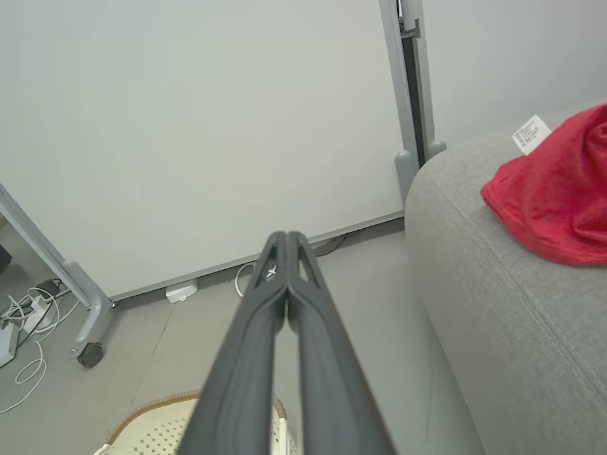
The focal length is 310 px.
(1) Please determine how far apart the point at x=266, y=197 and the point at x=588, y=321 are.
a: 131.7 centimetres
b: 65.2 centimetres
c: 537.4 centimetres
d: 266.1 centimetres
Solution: b: 65.2 centimetres
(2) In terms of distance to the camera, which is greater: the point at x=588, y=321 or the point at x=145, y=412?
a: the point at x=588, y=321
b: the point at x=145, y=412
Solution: b: the point at x=145, y=412
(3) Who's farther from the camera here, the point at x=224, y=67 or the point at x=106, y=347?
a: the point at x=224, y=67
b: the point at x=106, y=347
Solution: b: the point at x=106, y=347
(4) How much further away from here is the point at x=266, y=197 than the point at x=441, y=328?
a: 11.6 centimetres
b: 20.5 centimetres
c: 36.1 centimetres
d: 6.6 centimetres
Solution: c: 36.1 centimetres
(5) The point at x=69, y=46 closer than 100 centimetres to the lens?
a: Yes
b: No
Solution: a: Yes
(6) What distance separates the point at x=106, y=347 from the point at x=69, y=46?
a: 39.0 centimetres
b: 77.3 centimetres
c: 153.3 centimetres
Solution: b: 77.3 centimetres
